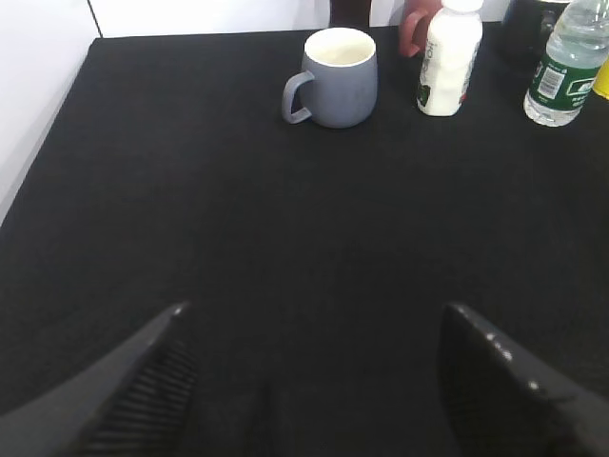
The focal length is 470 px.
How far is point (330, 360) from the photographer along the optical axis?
35.1 centimetres

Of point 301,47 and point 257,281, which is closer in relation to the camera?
point 257,281

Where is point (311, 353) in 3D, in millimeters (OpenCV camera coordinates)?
(5, 107, 355)

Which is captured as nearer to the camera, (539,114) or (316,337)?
(316,337)

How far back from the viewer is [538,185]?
1.535 feet

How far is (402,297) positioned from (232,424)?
16.2cm

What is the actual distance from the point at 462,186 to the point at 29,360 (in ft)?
1.335

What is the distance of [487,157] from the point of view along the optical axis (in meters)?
0.496

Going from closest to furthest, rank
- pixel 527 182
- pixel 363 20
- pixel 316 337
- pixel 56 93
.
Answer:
pixel 316 337 < pixel 527 182 < pixel 363 20 < pixel 56 93

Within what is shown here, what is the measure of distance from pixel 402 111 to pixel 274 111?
0.152m

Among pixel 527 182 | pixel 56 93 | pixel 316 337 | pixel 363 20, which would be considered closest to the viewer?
pixel 316 337

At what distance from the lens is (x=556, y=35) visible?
48.4 cm

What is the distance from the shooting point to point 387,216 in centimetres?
44.4

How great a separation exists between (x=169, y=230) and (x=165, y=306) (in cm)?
8.1

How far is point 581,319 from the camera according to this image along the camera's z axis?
369 mm

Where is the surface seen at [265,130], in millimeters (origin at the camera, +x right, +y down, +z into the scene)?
(-44, -93, 534)

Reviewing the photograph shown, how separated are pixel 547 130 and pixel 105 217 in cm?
47.6

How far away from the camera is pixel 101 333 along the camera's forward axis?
0.370 metres

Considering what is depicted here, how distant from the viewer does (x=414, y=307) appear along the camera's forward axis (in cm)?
37.9

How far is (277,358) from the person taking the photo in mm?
353

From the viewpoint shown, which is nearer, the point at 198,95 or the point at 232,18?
the point at 198,95

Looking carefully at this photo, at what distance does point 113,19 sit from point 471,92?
1.638 ft

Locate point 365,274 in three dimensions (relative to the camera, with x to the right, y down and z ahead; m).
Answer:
(0.052, 0.053, 0.401)
